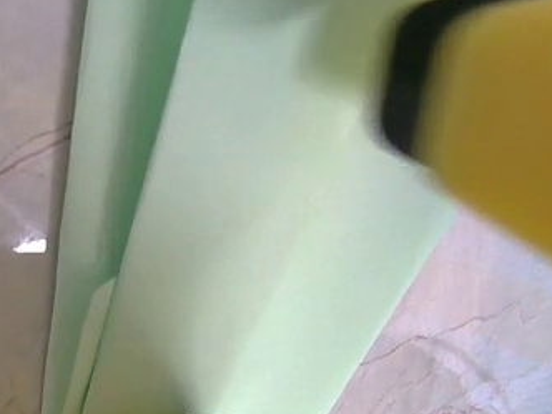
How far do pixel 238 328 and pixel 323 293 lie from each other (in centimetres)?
2.2

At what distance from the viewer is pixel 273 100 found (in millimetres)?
87

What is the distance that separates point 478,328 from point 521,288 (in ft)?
0.11

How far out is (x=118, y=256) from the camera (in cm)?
7.4

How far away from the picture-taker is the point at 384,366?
147 millimetres

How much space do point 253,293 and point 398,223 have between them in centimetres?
4.4

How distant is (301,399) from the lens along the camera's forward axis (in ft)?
0.39

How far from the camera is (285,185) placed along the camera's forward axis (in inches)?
3.76

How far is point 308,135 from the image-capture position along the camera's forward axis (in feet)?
0.32

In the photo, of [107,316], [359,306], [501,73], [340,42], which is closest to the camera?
[501,73]

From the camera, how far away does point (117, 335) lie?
0.251 ft

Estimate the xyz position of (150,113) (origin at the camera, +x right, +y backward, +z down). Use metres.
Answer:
(-0.014, -0.071, -0.010)

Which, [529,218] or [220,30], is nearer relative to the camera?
[529,218]

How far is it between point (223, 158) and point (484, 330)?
0.466ft

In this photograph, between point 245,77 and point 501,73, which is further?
point 245,77

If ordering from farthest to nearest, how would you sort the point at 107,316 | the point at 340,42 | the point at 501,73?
the point at 340,42 > the point at 107,316 > the point at 501,73

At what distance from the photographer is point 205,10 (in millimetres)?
73

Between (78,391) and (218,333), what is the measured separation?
0.077 ft

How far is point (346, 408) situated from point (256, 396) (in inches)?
1.51

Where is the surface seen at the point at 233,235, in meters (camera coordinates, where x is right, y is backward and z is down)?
(-0.006, -0.088, 0.004)

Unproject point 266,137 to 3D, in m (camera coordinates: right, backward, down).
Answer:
(-0.001, -0.088, -0.009)

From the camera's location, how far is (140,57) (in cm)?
6.8

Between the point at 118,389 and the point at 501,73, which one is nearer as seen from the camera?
the point at 501,73
